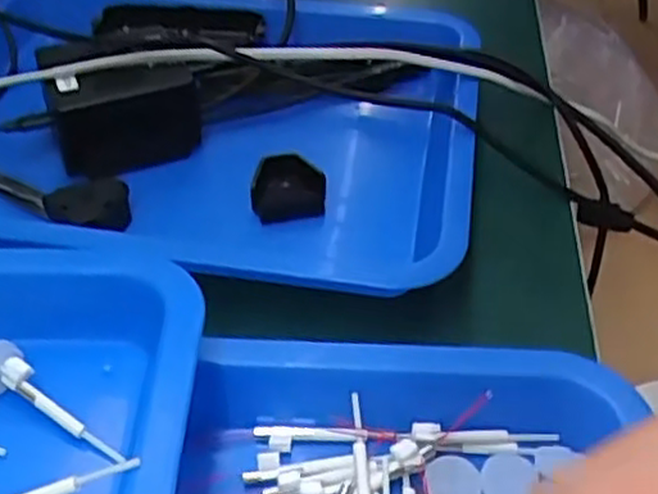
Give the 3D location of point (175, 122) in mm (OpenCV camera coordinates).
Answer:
(-84, -68, 441)

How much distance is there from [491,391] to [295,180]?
17.3 cm

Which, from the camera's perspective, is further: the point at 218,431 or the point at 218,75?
the point at 218,75

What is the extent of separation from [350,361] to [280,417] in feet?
0.120

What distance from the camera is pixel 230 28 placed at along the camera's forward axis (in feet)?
1.754

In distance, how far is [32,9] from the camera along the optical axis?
0.521 m

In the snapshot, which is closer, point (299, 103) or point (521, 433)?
point (521, 433)

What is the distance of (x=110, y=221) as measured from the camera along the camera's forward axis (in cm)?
39.6

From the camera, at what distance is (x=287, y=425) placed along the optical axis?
326 millimetres

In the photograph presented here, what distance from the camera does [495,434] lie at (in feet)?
1.046

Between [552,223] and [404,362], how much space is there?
180 millimetres

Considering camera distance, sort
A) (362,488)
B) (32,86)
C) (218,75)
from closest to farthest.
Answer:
1. (362,488)
2. (32,86)
3. (218,75)

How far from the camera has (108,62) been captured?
16.83 inches

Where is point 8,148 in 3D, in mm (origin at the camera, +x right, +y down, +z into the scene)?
(-178, -55, 445)

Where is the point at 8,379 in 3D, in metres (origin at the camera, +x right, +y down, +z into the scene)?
(-0.115, 0.047, 0.290)

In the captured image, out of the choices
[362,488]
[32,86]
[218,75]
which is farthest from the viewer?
[218,75]

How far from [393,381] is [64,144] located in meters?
0.228

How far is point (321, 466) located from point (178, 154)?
21.4 cm

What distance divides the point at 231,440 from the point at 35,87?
23.4 cm

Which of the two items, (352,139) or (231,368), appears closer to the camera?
(231,368)

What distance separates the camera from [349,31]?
0.546 meters

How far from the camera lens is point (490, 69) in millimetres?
477

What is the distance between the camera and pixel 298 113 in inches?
19.36
